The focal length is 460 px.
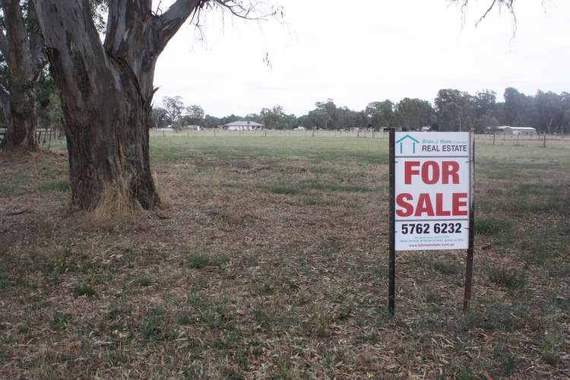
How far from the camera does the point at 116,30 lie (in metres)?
7.25

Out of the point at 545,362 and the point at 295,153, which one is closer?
the point at 545,362

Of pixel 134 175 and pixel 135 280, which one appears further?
pixel 134 175

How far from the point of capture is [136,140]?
294 inches

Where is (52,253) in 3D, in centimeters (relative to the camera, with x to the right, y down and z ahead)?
(-280, 76, 558)

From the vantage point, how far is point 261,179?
12711 millimetres

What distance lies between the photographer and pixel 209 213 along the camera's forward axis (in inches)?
314

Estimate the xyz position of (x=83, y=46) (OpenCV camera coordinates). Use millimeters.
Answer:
(-2946, -2092, 6758)

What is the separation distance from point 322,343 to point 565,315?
7.57ft

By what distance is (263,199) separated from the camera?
31.2 ft

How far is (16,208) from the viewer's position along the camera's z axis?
8312mm

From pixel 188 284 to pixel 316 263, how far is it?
5.14 ft

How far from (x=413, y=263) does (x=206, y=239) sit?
9.12 ft

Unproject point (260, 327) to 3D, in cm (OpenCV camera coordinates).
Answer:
(-20, 113, 382)

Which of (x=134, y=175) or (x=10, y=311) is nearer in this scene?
(x=10, y=311)

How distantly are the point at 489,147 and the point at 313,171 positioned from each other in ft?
92.0

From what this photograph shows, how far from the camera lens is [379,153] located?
2531 centimetres

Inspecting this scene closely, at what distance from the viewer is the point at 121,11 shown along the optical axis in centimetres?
722

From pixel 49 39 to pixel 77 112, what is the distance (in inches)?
42.6

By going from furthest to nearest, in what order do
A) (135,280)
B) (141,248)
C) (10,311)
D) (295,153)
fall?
1. (295,153)
2. (141,248)
3. (135,280)
4. (10,311)

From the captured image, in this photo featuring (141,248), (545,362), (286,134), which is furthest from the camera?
(286,134)

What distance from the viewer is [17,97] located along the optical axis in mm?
16969

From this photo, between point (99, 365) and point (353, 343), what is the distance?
188 centimetres
